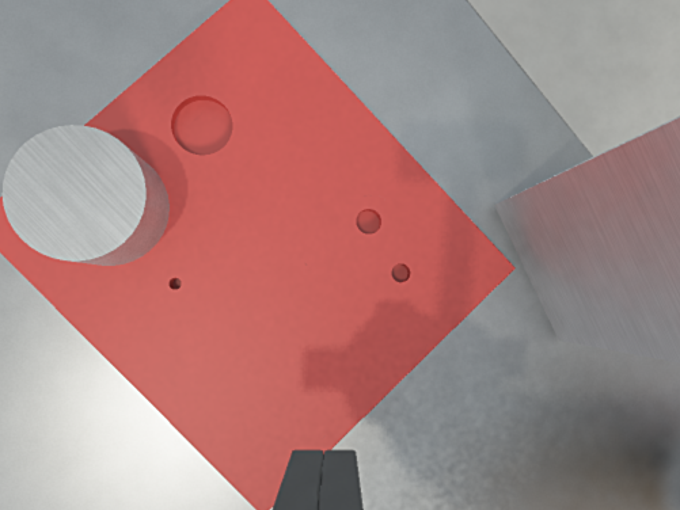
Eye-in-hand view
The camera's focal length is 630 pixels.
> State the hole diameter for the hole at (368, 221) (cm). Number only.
1.3
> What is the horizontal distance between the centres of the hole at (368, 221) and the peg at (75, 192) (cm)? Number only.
12.3
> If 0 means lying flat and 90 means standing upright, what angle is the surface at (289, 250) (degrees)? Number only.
0
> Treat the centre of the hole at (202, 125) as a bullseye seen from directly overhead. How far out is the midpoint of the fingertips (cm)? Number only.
13.4
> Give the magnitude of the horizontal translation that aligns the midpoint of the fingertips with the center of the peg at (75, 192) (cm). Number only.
12.6
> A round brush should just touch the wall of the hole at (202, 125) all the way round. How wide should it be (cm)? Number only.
2.9
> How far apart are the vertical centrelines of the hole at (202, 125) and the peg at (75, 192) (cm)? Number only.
5.8
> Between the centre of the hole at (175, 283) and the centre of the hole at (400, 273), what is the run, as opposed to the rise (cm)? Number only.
10.9
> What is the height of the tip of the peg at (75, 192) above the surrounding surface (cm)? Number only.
4.5
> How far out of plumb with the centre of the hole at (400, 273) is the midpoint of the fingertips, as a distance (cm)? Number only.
6.7
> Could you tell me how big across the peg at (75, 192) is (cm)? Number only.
5.5
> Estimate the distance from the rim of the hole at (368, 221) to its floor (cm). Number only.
0.8
